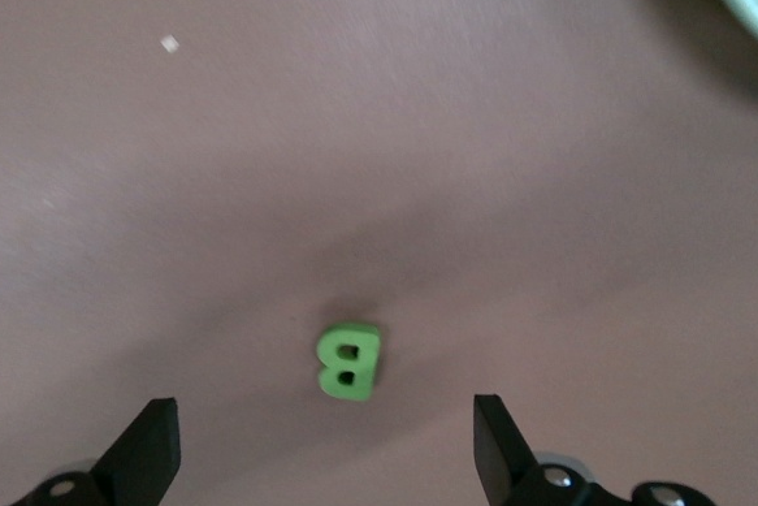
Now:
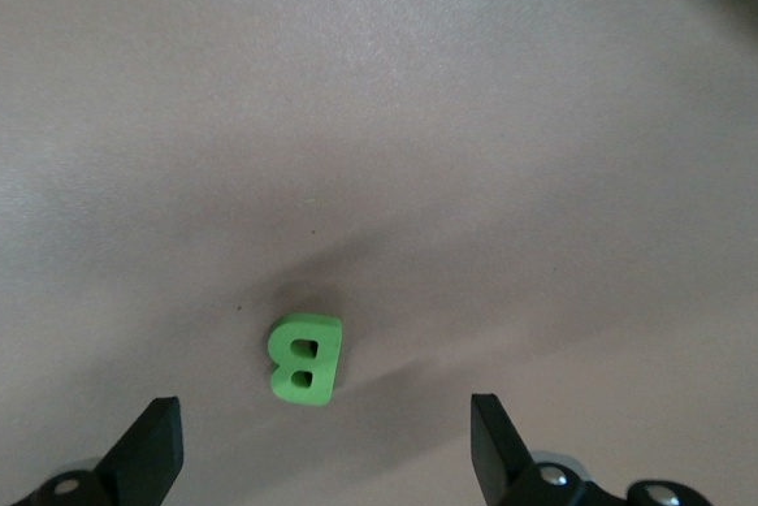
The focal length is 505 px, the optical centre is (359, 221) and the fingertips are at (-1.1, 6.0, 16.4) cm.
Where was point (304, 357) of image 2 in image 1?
[347, 359]
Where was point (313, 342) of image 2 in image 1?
[355, 347]
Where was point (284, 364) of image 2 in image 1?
[329, 365]
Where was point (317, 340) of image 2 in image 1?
[359, 344]
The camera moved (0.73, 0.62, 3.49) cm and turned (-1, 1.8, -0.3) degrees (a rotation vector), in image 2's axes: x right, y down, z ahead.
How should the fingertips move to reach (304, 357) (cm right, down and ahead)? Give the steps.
Same point in image 1: (347, 359)
Lens distortion: small
With the camera's turn undone = (347, 359) rotated by (1, -1.8, 0.3) degrees = (331, 350)
Parallax in x = 331 - 304 = 27 px
Pixels from centre = 331 - 359 = -28 px
Depth = (focal length * move right - pixels from centre * move ahead) / parallax = (505 * 0.73 - (-28) * 3.49) / 27 = (368.65 - (-97.72)) / 27 = 466.37 / 27 = 17.3 cm
Right of the camera = (x - centre x) * depth / focal length = (304 - 359) * 17.3 / 505 = -1.9 cm
Down from the camera = (y - centre y) * depth / focal length = (357 - 221) * 17.3 / 505 = 4.7 cm
From the fingertips = (right, down, depth) - fingertips = (-1.9, 4.7, 17.3) - (-1.1, 6.0, 16.4) = (-0.8, -1.3, 0.9) cm
Would the fingertips close on that exact spot? maybe
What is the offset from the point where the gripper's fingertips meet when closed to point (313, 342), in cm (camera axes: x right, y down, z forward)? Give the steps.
Same point in image 1: (355, 347)
Lens distortion: small
With the camera's turn undone = (355, 347) rotated by (1, -1.8, 0.3) degrees = (339, 338)
Parallax in x = 339 - 313 = 26 px
Pixels from centre = 339 - 359 = -20 px
Depth = (focal length * move right - pixels from centre * move ahead) / parallax = (505 * 0.73 - (-20) * 3.49) / 26 = (368.65 - (-69.8)) / 26 = 438.45 / 26 = 16.9 cm
Right of the camera = (x - centre x) * depth / focal length = (313 - 359) * 16.9 / 505 = -1.5 cm
Down from the camera = (y - centre y) * depth / focal length = (342 - 221) * 16.9 / 505 = 4.0 cm
From the fingertips = (right, down, depth) - fingertips = (-1.5, 4.0, 16.9) - (-1.1, 6.0, 16.4) = (-0.4, -2.0, 0.5) cm
Would the fingertips close on that exact spot? no
